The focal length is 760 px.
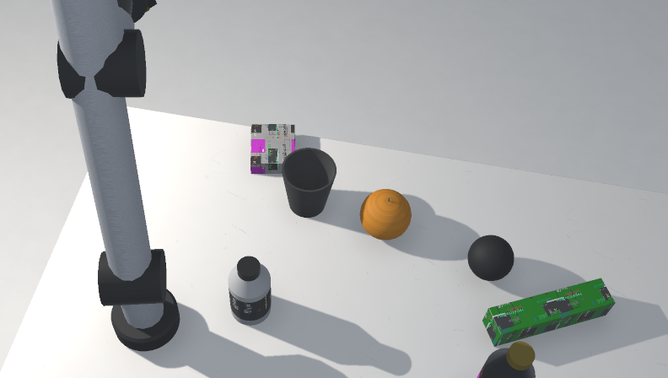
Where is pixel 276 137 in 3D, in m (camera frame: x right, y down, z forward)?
(-0.093, -0.083, 1.218)

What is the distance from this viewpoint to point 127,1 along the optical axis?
2.690 ft

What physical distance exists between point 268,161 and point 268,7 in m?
1.595

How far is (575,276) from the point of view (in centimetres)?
113.4

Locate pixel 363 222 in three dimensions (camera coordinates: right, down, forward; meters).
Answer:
(0.044, 0.049, 1.118)

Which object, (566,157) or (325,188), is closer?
(325,188)

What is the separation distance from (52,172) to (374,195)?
138.8 centimetres

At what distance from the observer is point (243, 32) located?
2582mm

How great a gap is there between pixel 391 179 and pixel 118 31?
1.953ft

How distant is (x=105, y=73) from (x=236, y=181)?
0.486m

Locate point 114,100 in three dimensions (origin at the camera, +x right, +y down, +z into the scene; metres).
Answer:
(-0.217, -0.087, 0.753)

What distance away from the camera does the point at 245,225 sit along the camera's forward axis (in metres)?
1.150

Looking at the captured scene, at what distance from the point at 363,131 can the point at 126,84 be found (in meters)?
1.656

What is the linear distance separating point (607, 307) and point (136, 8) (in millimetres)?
745

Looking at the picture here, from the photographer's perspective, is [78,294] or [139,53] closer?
[139,53]

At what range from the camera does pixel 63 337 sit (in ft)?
3.377

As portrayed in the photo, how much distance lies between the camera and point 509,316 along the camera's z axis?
1.043 metres

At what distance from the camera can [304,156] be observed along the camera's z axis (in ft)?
3.749

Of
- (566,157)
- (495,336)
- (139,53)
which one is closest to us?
(139,53)

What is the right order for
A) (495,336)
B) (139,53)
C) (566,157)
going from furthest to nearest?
1. (566,157)
2. (495,336)
3. (139,53)

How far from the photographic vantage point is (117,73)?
28.56 inches

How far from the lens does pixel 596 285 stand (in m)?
1.080
